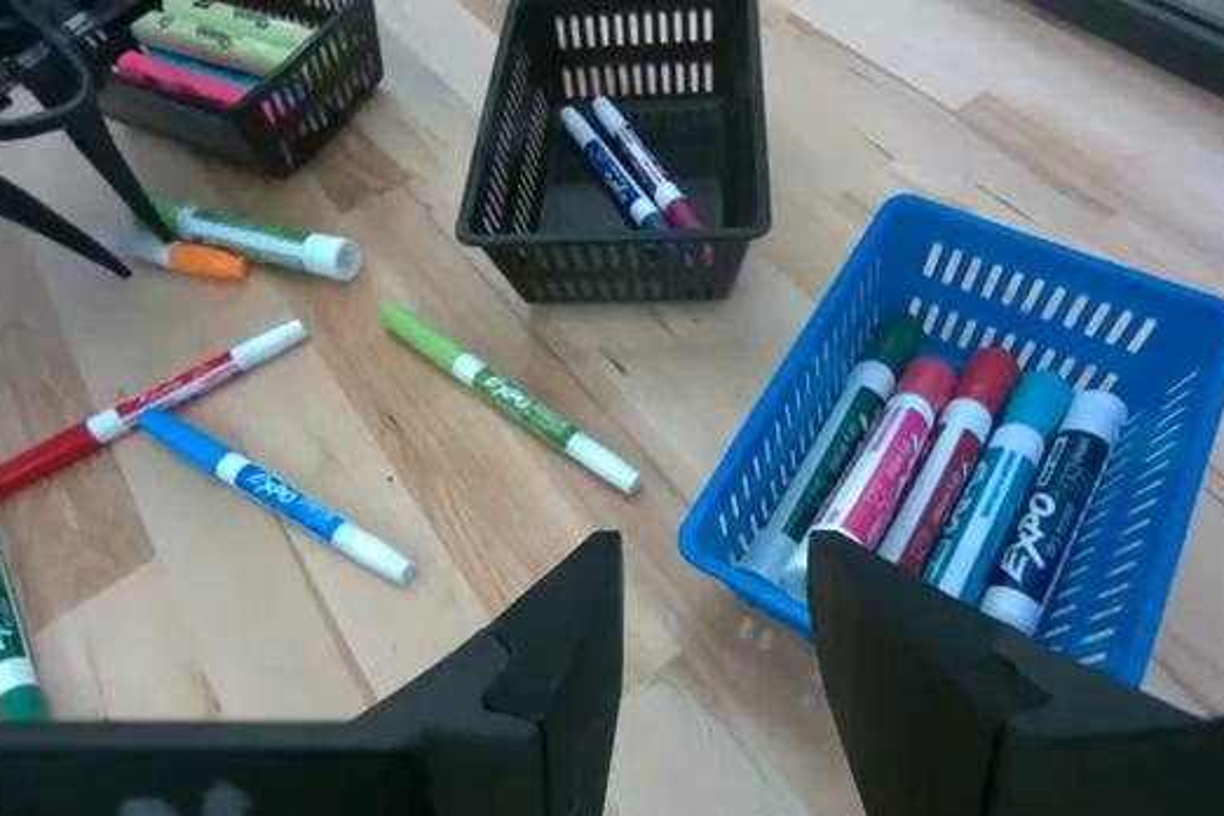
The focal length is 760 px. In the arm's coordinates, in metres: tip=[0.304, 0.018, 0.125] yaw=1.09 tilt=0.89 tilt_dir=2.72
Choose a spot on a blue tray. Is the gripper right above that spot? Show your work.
Blue tray: at (990, 444)
Where the gripper would land: (711, 723)
Gap right in the picture ≈ 0.097 m
Gap up in the picture ≈ 0.086 m
Picture right, in the arm's axes = (cos(yaw), sin(yaw)) = (cos(1.09), sin(1.09)) = (0.462, 0.887)
Picture up, in the arm's axes = (-sin(yaw), cos(yaw)) = (-0.887, 0.462)
Move = gap right × picture right + gap up × picture up = 0.097 × (0.462, 0.887) + 0.086 × (-0.887, 0.462) = (-0.031, 0.126) m
New position = tip + move = (0.304, 0.018) + (-0.031, 0.126) = (0.273, 0.144) m
Distance to move = √((-0.031)² + 0.126²) = 0.130 m
Lined up (within 0.02 m)? 0.130 ≥ 0.02, so no
